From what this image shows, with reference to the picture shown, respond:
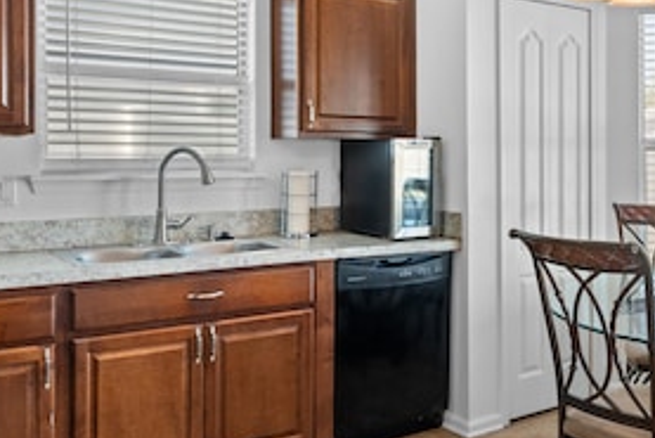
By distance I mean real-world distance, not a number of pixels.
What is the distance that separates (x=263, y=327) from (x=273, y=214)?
89cm

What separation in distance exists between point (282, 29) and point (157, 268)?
139 cm

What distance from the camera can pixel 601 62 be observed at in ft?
13.0

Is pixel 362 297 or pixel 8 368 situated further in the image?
pixel 362 297

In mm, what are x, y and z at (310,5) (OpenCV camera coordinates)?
(-69, -1025, 3653)

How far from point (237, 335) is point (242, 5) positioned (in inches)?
64.7

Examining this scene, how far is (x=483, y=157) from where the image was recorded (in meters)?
3.64

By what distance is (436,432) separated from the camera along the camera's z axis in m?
3.76

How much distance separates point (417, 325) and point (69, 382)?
4.88ft

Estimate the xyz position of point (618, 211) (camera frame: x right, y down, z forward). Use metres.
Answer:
(1.41, -0.03, 3.53)

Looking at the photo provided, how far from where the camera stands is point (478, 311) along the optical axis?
3687 millimetres

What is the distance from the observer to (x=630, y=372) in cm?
313

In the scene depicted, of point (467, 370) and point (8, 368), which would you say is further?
point (467, 370)

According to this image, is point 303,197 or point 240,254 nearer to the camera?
point 240,254

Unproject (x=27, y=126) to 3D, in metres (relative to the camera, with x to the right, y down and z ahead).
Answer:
(-1.12, -0.37, 3.15)

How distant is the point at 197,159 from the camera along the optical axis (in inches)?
140

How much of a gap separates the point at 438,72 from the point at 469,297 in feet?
3.73

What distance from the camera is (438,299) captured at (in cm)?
368

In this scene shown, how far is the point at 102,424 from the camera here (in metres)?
3.01

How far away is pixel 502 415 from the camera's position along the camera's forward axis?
3.75 meters

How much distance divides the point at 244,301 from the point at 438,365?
1061mm
